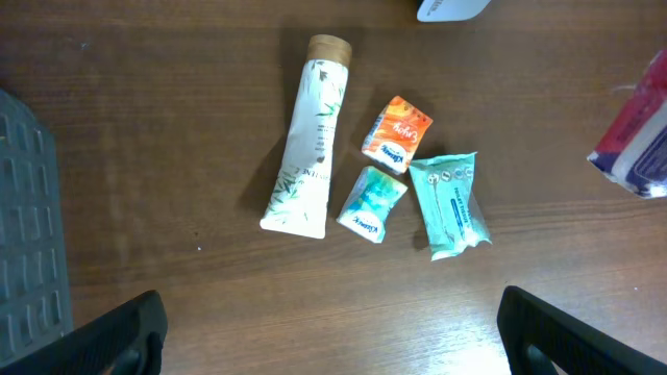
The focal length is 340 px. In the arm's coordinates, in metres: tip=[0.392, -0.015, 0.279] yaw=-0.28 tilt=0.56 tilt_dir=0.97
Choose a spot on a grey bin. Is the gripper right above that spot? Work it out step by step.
Grey bin: pixel (35, 305)
Spot straight below the gripper: (282, 237)
Error right in the image ≈ -0.194 m
Error up in the image ≈ -0.048 m
Image right, in the arm's axes = (cos(yaw), sin(yaw)) = (cos(-0.28), sin(-0.28)) = (0.961, -0.276)
Image up, in the arm's axes = (-sin(yaw), cos(yaw)) = (0.276, 0.961)
Move = error right × image right + error up × image up = -0.194 × (0.961, -0.276) + (-0.048) × (0.276, 0.961) = (-0.200, 0.007) m
Goal = tip + move = (0.392, -0.015) + (-0.200, 0.007) = (0.192, -0.008) m
Distance to move = √((-0.200)² + 0.007²) = 0.200 m
Lined up (within 0.02 m)? 0.200 ≥ 0.02, so no
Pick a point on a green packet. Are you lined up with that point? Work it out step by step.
Green packet: pixel (443, 173)
Spot straight below the gripper: (282, 237)
Error right in the image ≈ 0.179 m
Error up in the image ≈ 0.073 m
Image right, in the arm's axes = (cos(yaw), sin(yaw)) = (cos(-0.28), sin(-0.28)) = (0.961, -0.276)
Image up, in the arm's axes = (-sin(yaw), cos(yaw)) = (0.276, 0.961)
Move = error right × image right + error up × image up = 0.179 × (0.961, -0.276) + 0.073 × (0.276, 0.961) = (0.192, 0.021) m
Goal = tip + move = (0.392, -0.015) + (0.192, 0.021) = (0.584, 0.006) m
Distance to move = √(0.192² + 0.021²) = 0.193 m
Lined up (within 0.02 m)? 0.193 ≥ 0.02, so no
